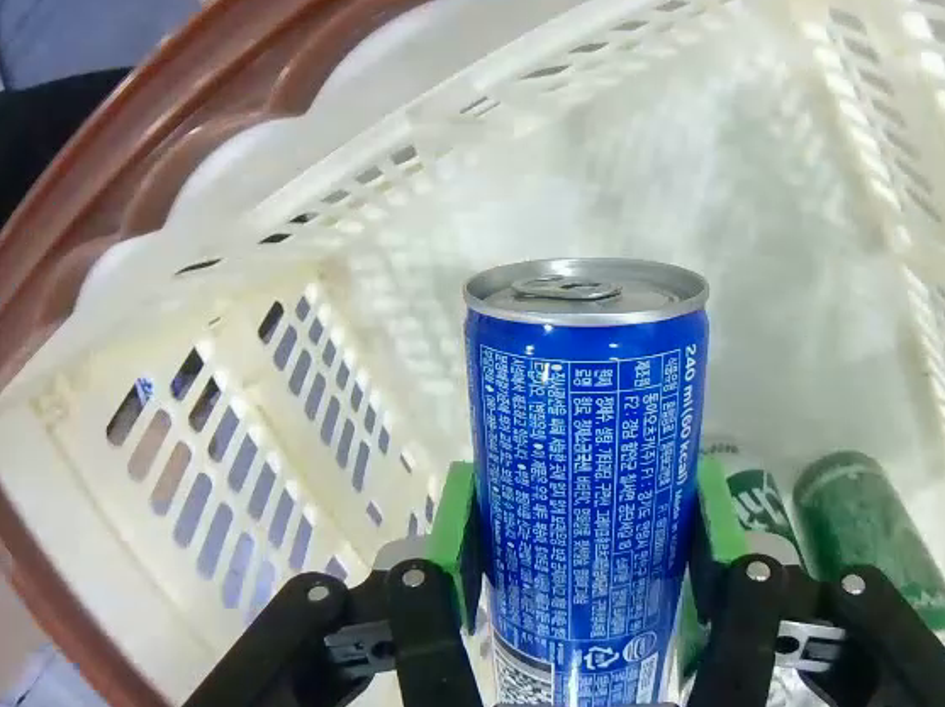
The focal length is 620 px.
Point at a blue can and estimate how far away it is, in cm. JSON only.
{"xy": [587, 478], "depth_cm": 10.9}
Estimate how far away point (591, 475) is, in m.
0.109
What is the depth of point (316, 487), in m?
0.205
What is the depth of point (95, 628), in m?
0.102
